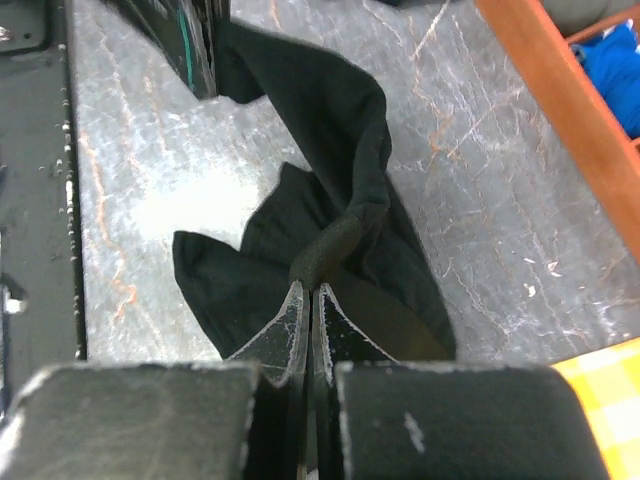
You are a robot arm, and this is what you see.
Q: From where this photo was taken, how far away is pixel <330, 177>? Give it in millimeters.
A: Looks like 192 millimeters.
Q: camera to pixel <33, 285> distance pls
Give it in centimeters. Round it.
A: Looks like 32 centimeters.
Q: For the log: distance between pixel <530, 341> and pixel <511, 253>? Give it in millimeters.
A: I get 67 millimeters.
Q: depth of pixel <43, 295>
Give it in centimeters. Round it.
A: It's 31 centimeters away.
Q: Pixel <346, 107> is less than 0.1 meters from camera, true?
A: no
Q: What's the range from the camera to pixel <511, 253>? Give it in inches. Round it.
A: Its depth is about 12 inches.
